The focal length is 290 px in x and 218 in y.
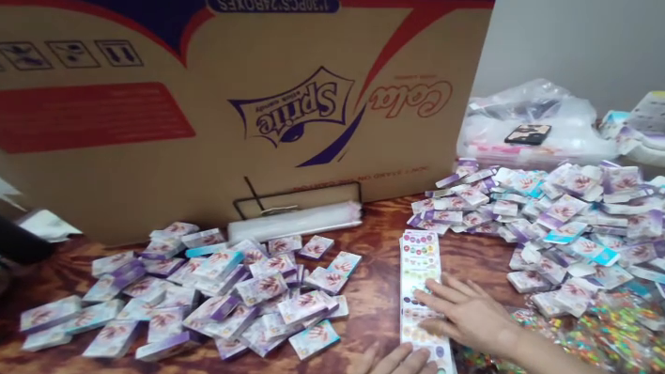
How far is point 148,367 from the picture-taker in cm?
42.0

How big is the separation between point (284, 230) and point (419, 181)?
31.5 cm

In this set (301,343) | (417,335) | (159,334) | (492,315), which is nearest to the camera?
(492,315)

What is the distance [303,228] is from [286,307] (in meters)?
0.217

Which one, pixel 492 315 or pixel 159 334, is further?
pixel 159 334

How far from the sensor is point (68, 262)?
2.063ft

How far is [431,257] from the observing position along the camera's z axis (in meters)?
0.452

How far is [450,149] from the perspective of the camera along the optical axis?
592 mm

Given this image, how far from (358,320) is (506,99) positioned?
810 mm

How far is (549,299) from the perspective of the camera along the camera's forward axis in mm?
376

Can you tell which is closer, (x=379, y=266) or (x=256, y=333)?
(x=256, y=333)

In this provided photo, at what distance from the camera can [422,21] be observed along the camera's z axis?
1.343 feet

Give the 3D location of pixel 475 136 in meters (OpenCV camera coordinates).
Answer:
(0.323, -0.153, 0.635)

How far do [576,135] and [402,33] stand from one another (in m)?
0.483

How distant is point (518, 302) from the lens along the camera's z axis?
15.99 inches

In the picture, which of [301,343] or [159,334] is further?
[159,334]

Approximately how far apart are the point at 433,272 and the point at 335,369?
217 mm

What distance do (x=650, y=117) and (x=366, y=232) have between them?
0.699 meters

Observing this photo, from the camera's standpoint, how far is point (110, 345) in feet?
1.463

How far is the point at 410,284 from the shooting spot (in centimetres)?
40.9

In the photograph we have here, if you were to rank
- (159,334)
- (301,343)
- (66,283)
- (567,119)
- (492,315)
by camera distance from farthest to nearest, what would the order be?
1. (567,119)
2. (66,283)
3. (159,334)
4. (301,343)
5. (492,315)

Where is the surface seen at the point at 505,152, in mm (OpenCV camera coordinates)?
(381, -101, 600)

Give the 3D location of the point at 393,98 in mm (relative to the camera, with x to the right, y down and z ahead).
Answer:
(102, -185, 483)
